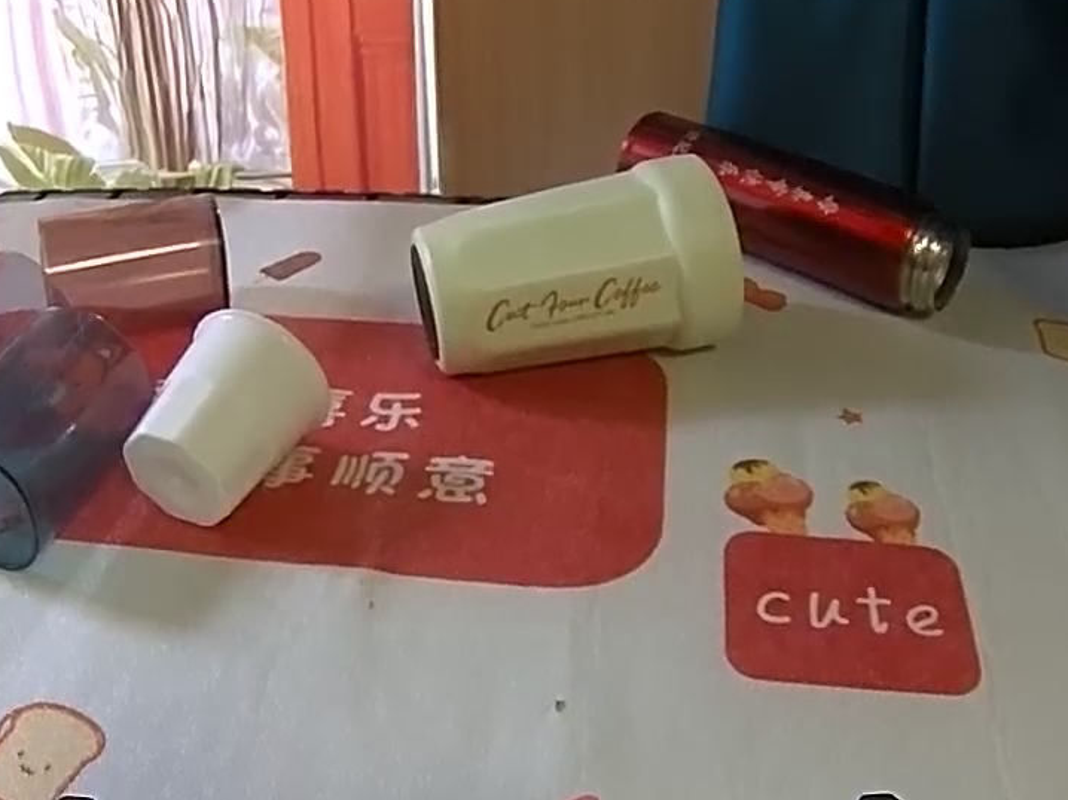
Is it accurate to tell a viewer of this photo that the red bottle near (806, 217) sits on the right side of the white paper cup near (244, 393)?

yes

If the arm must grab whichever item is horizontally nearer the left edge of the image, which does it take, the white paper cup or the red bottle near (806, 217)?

the white paper cup

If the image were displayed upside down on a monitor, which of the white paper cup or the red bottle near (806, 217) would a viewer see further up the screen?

the white paper cup

